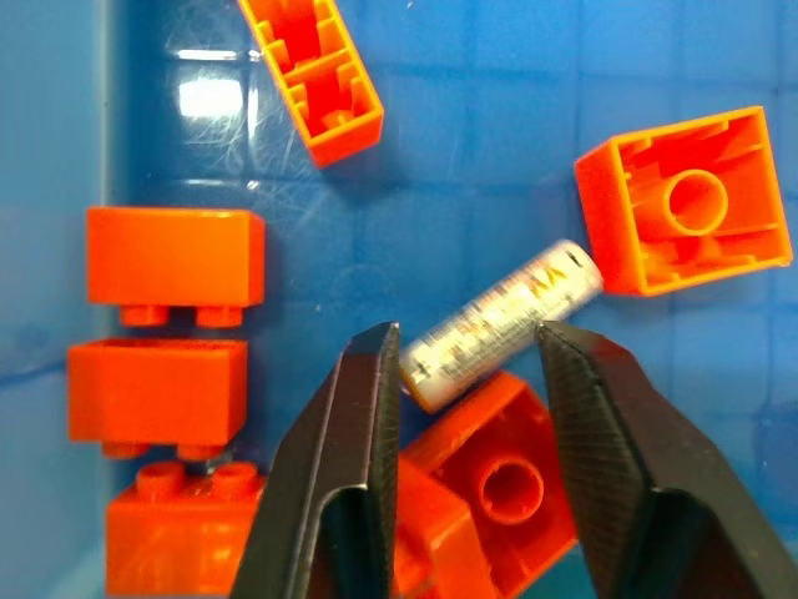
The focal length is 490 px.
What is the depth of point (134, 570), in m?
0.096
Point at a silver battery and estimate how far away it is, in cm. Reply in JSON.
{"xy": [499, 325], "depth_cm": 11.3}
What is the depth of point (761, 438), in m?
0.131
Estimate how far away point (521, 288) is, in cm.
11.5
